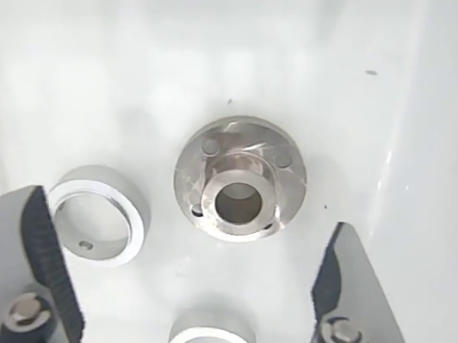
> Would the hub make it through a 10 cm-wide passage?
yes
